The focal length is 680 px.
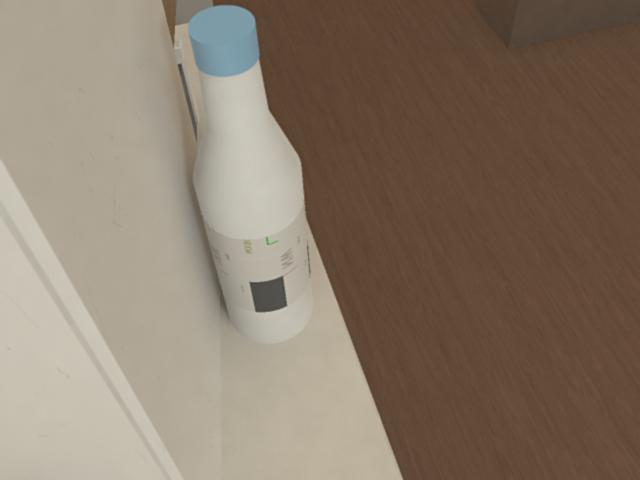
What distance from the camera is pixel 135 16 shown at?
295 mm

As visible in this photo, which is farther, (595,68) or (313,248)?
(595,68)

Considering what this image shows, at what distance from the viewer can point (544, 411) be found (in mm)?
1208

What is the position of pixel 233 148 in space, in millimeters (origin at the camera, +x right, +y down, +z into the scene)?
(-43, -45, 337)

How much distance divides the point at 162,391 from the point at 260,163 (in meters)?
0.127

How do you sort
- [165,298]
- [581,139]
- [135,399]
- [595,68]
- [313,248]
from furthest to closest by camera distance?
[595,68] → [581,139] → [313,248] → [165,298] → [135,399]

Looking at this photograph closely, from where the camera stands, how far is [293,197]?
1.211 ft

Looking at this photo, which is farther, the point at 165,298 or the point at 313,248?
the point at 313,248

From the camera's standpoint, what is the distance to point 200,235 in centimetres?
42.4

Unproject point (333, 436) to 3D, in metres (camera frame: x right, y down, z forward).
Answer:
(0.008, 0.122, 0.423)

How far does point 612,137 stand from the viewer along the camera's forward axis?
1.626m

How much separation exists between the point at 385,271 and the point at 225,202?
1073 millimetres

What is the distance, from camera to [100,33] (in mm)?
233

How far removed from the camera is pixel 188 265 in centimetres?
36.7

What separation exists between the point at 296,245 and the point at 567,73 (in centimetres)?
158.9

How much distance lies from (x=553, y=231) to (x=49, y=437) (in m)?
1.356

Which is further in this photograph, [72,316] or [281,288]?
[281,288]

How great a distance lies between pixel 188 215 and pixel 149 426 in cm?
15.7

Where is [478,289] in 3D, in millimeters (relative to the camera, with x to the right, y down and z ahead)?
(320, 100, 1373)

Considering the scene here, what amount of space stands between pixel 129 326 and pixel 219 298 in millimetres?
255

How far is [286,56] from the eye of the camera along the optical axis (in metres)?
1.867

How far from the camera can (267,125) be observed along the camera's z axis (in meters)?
0.341

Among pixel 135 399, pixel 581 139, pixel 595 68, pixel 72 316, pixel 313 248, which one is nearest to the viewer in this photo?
pixel 72 316
